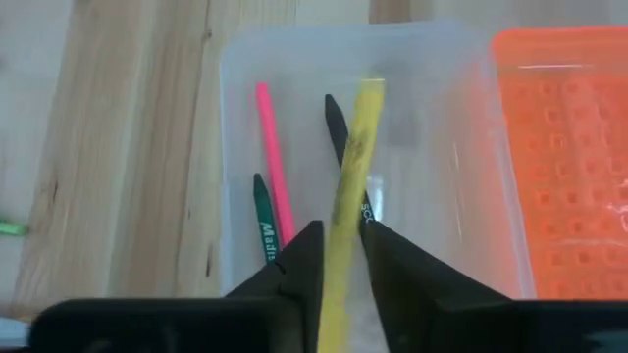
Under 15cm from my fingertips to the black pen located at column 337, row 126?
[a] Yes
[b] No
a
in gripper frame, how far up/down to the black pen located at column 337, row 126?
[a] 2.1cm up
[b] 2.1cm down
a
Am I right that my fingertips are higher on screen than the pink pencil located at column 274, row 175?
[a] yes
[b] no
b
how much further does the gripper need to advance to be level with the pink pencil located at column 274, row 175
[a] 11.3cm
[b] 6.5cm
b
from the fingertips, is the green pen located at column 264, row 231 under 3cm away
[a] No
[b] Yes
a
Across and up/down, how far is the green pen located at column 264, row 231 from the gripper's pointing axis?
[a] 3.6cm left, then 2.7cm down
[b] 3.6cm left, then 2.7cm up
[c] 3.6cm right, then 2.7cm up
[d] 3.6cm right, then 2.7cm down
a
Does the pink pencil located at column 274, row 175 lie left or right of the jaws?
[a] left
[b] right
a
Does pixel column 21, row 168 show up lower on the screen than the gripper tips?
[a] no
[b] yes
a
